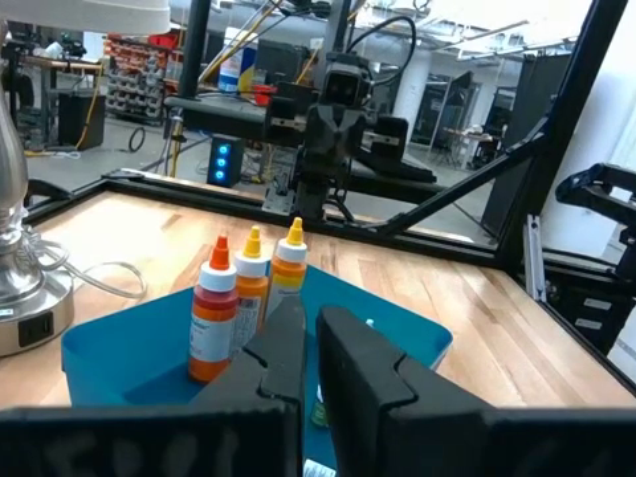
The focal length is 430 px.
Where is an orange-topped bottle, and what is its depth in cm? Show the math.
Location: (215, 293)
Edge pixels: (192, 306), (236, 310)
Apparent span = √((236 − 192)² + (310 − 306)²) = 44 px
Actual span ≈ 3.5 cm
Depth = focal length × actual span / apparent span = 430 × 3.5 / 44 = 34.2 cm
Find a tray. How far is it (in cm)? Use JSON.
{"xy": [123, 351], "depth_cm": 32.4}
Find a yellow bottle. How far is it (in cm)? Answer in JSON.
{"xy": [289, 266], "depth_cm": 39.3}
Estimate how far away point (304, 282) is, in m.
0.45
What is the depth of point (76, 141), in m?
3.99
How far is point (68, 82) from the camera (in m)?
3.92
